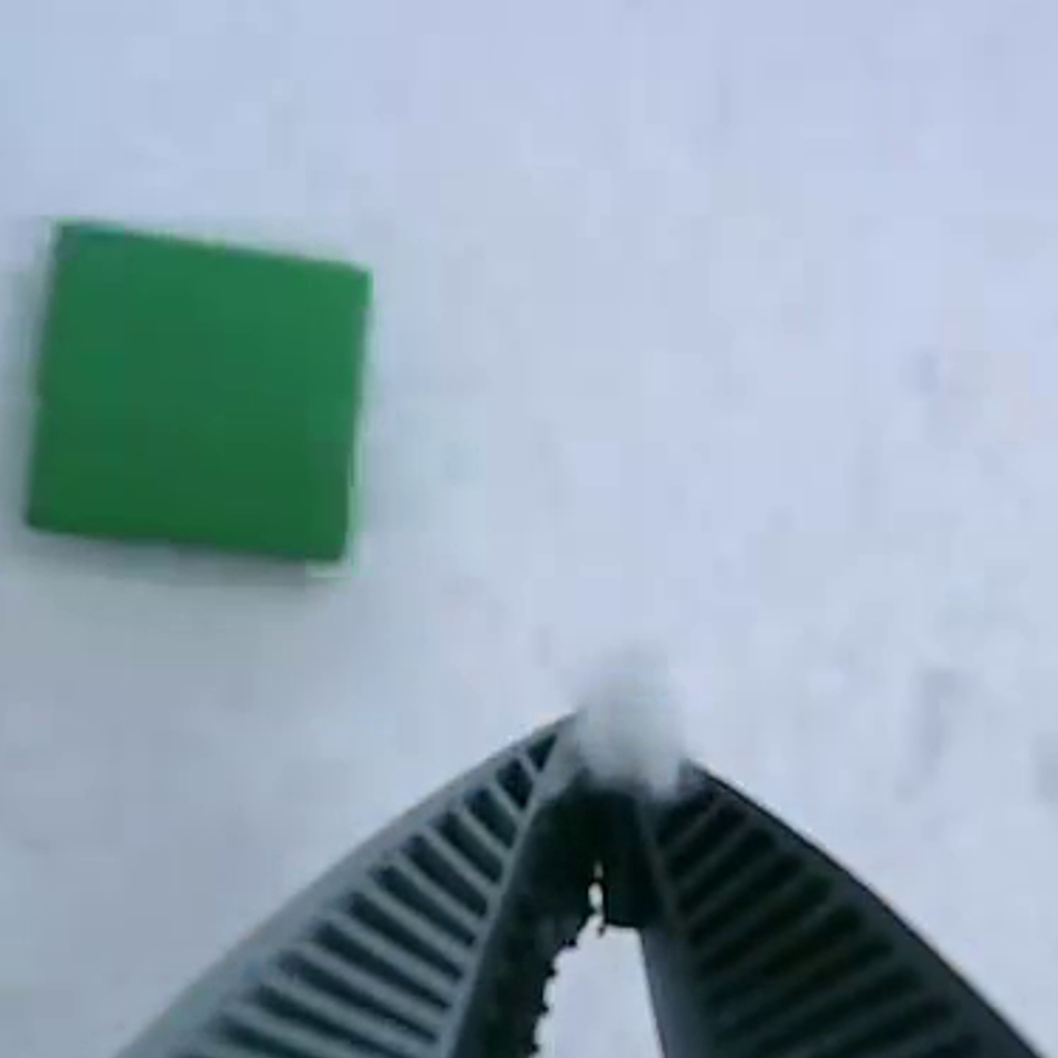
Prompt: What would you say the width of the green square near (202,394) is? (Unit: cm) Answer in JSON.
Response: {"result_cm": 3.6}

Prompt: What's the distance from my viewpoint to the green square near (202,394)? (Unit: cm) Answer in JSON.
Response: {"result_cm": 14.7}

